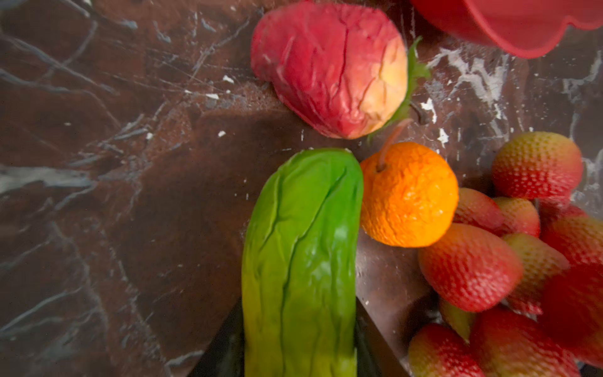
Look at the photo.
**Would you say pixel (399, 84) sits under 10cm away from the camera? Reply YES or NO.**
YES

**Pixel (452, 356) is how far from the camera (cm)? No need to be exact. Tell me briefly.**
I'd estimate 12cm.

**How far from the camera would you say pixel (350, 47) is (cm)? No need to be exact. Tell me briefly.**
7cm, roughly.

**What distance is pixel (509, 257) from the camera at (cm)? No need to be exact. Tell me briefly.**
9cm from the camera.

**How far back from the lens is pixel (535, 326) (cm)? No need to be exact. Tell me briefly.**
Estimated at 10cm.

**What is the distance between the camera and pixel (209, 271) (cm)? No need to be exact. Tell me briefly.**
10cm.

**Straight-line distance, pixel (535, 326) to pixel (399, 84) (cm)? No need to be exact. Tell me briefly.**
I'd say 12cm.

**Distance of pixel (245, 196) from the lens (cm)? No need to be exact. Tell me briefly.**
11cm, roughly.

